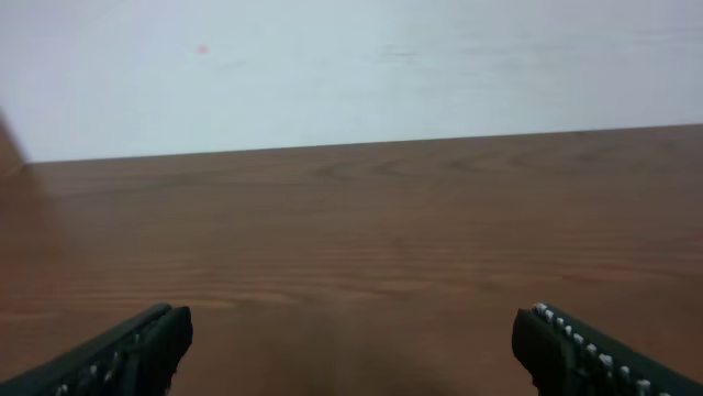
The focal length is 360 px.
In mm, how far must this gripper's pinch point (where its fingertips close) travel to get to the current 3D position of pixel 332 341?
205

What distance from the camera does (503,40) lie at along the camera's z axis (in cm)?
53.8

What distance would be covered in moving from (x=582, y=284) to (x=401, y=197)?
217 millimetres

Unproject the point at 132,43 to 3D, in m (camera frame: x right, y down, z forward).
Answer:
(-0.333, -0.233, 0.530)

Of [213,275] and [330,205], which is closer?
[213,275]

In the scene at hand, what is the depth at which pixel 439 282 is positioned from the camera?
0.332 meters

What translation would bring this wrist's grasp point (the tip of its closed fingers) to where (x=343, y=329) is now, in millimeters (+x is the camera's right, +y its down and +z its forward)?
(-8, 74, 198)

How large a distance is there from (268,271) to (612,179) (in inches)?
17.95

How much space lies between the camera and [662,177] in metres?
0.471

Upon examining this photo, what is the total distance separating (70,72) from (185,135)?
7.32 inches

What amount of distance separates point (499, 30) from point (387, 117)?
0.210m

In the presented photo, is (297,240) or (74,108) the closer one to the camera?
(297,240)

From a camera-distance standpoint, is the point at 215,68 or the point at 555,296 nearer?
the point at 555,296

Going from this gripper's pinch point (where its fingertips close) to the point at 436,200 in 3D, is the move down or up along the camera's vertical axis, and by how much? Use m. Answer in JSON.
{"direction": "up", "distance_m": 0.031}

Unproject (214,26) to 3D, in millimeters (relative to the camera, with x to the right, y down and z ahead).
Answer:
(-205, -252, 521)

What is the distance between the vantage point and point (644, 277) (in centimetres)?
32.3

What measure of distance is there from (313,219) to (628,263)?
12.88 inches

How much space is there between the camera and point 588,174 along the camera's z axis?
0.489 meters

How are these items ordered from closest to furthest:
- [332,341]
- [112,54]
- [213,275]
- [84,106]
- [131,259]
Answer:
[332,341] → [213,275] → [131,259] → [112,54] → [84,106]

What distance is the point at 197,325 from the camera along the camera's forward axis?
30.4 centimetres

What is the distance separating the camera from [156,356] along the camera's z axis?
8.1 cm

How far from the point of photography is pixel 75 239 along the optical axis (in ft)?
1.380

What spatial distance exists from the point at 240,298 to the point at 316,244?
0.321 feet

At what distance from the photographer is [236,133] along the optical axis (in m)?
0.602

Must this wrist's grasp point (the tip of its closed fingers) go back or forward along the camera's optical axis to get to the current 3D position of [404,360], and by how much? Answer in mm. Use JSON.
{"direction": "forward", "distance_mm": 171}

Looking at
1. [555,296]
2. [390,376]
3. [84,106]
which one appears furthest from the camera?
[84,106]

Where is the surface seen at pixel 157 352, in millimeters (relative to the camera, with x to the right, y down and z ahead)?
(-45, 35, 81)
